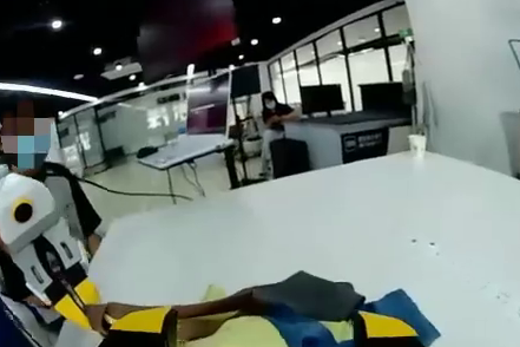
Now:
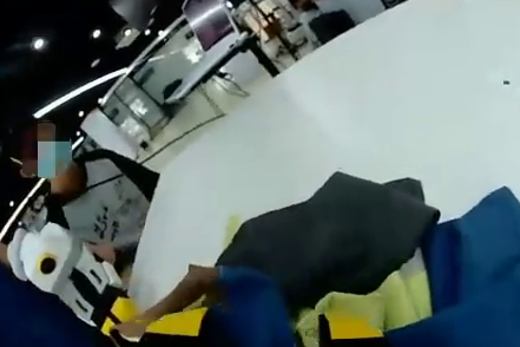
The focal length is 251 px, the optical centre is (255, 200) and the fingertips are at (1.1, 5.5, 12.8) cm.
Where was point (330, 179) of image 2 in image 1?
[296, 274]
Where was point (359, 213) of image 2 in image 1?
[316, 293]
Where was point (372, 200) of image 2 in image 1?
[325, 288]
